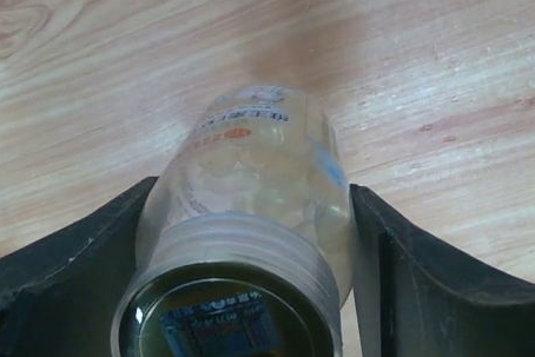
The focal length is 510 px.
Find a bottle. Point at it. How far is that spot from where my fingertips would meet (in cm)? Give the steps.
Where the fingertips would meet: at (255, 191), depth ≈ 14.9 cm
Bottle: at (226, 338), depth ≈ 9.3 cm
Ahead = object depth - fingertip depth = 9.3 - 14.9 = -5.6 cm
Right of the fingertips ≈ -0.3 cm
Down from the fingertips ≈ 2.0 cm
Distance = √(ahead² + right² + down²) = √((-5.6)² + (-0.3)² + 2.0²) = 6.0 cm
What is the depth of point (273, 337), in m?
0.092
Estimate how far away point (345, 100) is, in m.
0.214
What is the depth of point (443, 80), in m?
0.209
